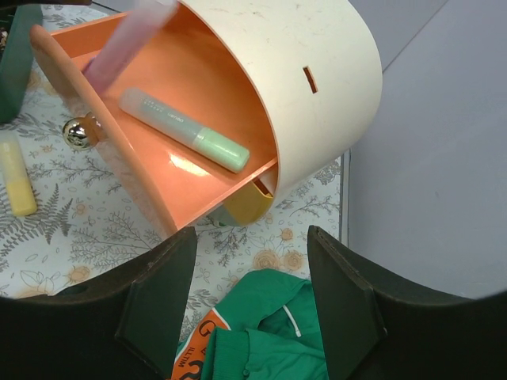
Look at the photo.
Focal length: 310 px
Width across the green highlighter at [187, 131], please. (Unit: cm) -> roughly 2 cm
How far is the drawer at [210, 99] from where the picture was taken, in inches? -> Roughly 12 in from the viewpoint.
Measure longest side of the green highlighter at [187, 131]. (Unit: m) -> 0.12 m end to end.
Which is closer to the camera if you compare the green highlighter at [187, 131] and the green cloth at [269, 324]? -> Going with the green highlighter.
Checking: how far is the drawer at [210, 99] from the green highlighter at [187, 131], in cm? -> ~6 cm
